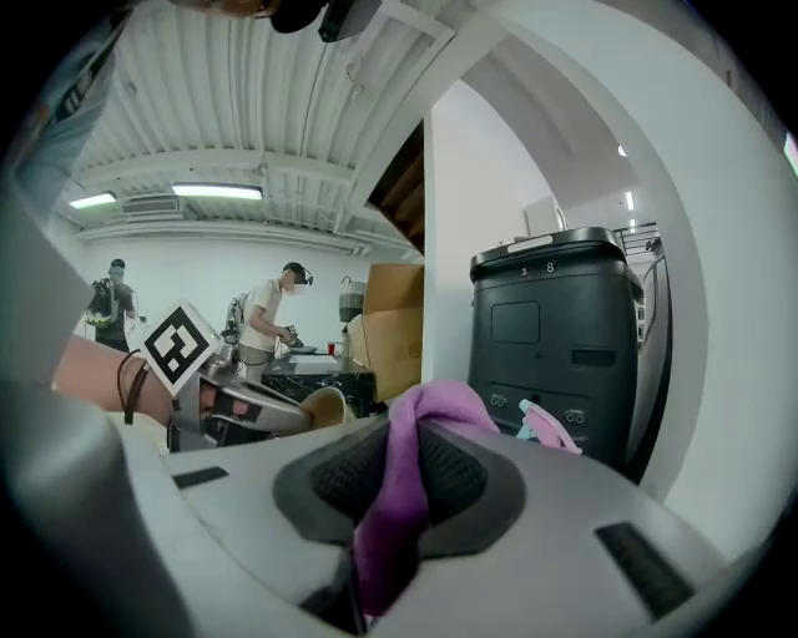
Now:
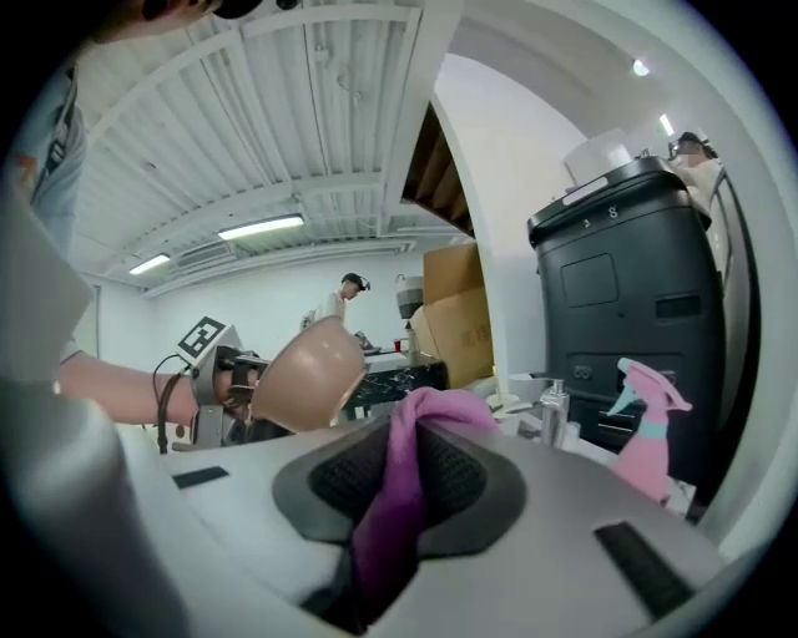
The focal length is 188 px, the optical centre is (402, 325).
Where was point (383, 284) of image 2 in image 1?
[326, 282]
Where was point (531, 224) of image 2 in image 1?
[475, 261]
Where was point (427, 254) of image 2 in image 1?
[374, 265]
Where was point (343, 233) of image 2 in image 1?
[299, 220]
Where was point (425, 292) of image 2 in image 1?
[366, 301]
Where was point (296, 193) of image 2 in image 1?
[263, 166]
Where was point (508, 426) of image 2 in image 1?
hidden
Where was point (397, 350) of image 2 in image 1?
[329, 353]
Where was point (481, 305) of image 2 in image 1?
[417, 324]
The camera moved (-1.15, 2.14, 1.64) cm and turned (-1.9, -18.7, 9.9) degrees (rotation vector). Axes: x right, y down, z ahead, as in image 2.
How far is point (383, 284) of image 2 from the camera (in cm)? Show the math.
In image 1: (326, 282)
Lens distortion: small
With the camera's turn undone = (326, 282) rotated by (1.9, 18.7, -9.9) degrees = (384, 287)
Disparity in y = 287 - 284 = 3 px, too small to triangulate
Estimated depth ~ 350.6 cm
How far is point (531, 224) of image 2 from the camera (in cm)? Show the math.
In image 1: (475, 261)
Lens distortion: too large to triangulate
Estimated depth ~ 47.4 cm
